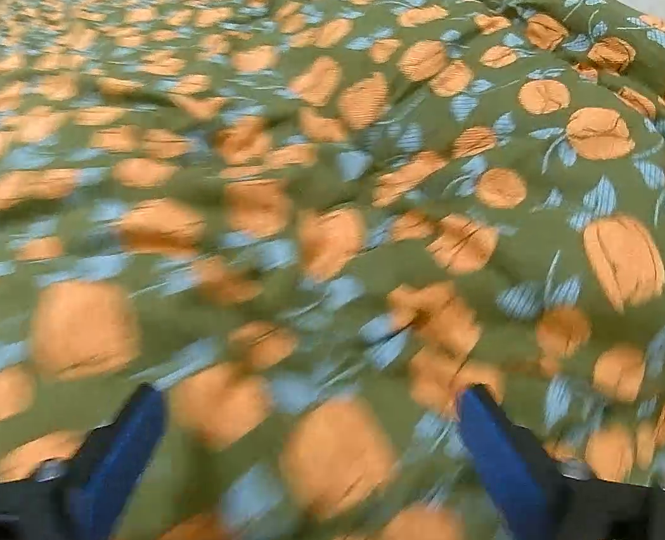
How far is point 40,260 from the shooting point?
164 millimetres

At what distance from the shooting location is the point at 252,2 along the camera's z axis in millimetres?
411

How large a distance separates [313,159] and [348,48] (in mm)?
128

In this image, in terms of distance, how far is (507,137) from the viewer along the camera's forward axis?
0.22 meters

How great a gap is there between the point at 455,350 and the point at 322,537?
0.11 m

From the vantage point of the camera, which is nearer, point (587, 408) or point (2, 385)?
point (2, 385)

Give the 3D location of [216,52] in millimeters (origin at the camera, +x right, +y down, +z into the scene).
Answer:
(-117, -227, 349)

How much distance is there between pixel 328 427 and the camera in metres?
0.16

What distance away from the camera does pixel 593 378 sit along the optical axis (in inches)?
6.65

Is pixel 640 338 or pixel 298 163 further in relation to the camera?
pixel 298 163

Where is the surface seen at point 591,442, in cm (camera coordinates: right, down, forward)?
(14.0, 9.0, 16.0)

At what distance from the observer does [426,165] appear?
246mm

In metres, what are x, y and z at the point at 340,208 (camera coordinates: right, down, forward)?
(0.005, -0.040, 0.249)

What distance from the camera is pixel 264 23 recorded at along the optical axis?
0.38m

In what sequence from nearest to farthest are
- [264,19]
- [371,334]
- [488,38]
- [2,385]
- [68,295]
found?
[2,385], [68,295], [371,334], [488,38], [264,19]

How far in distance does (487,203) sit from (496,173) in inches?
0.82

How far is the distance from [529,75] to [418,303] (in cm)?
18.3

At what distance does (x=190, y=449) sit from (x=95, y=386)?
0.159 ft

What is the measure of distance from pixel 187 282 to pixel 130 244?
0.132ft

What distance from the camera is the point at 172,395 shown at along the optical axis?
0.475ft

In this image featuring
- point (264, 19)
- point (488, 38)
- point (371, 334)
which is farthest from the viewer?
point (264, 19)

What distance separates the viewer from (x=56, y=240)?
0.17 metres
